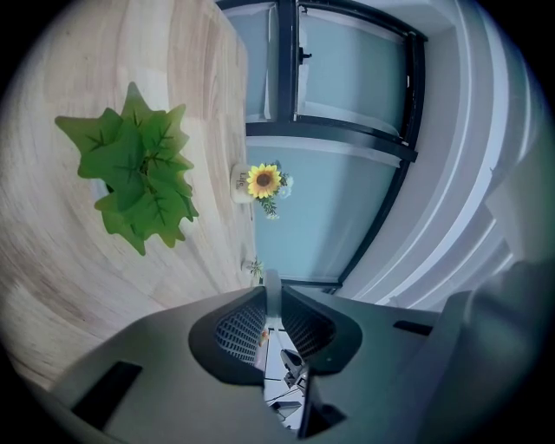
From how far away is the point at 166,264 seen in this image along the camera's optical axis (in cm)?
15.4

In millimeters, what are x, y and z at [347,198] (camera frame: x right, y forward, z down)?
(558, 922, -183)

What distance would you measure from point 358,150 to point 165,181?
3.241 feet

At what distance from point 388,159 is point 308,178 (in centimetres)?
59.3

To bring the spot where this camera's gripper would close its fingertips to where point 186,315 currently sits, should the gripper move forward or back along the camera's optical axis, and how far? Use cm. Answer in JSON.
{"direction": "back", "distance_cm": 5.7}

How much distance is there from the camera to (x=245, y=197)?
0.37 m

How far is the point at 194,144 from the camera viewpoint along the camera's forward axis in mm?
187

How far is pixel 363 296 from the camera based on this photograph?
122.7 cm

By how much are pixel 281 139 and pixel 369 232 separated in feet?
3.56

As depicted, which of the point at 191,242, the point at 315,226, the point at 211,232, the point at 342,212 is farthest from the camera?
the point at 315,226

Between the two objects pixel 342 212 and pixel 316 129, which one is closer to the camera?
pixel 316 129

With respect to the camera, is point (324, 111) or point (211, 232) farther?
point (324, 111)

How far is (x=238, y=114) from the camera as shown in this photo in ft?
1.10

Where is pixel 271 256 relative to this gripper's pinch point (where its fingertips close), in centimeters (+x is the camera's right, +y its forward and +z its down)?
(-3.6, 128.3, 32.0)

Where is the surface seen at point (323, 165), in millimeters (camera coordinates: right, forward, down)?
(325, 807, -380)

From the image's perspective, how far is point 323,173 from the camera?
2.747 ft

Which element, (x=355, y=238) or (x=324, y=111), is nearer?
(x=324, y=111)

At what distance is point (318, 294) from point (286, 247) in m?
1.22

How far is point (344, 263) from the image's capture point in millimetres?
1372

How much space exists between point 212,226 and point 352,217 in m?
1.08

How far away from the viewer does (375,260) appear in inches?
38.42

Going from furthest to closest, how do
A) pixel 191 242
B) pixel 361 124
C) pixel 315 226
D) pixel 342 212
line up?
pixel 315 226 → pixel 342 212 → pixel 361 124 → pixel 191 242

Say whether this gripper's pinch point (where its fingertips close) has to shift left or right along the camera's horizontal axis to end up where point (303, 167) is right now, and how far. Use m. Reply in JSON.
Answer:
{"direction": "right", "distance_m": 0.190}

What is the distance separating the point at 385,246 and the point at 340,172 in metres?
0.71

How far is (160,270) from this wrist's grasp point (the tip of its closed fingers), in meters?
0.17

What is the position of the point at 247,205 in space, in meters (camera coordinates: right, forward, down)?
(-0.116, 0.557, -0.073)

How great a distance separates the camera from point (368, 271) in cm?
105.7
